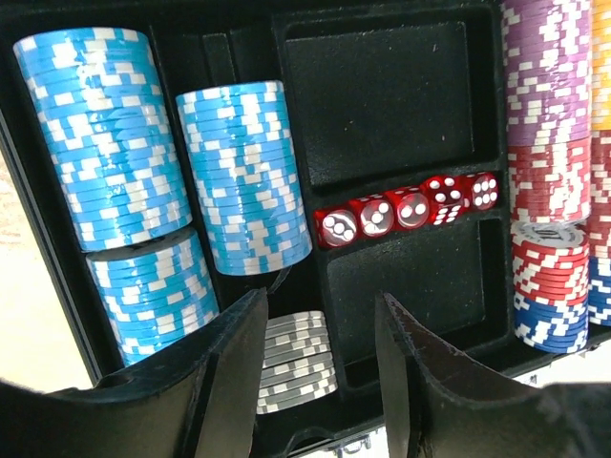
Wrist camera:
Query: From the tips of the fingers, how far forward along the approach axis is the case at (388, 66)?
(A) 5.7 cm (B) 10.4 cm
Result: B
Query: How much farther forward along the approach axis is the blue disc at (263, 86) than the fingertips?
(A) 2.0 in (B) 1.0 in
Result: A
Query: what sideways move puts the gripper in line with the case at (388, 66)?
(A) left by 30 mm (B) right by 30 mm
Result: B
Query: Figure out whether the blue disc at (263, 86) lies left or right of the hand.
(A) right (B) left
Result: B
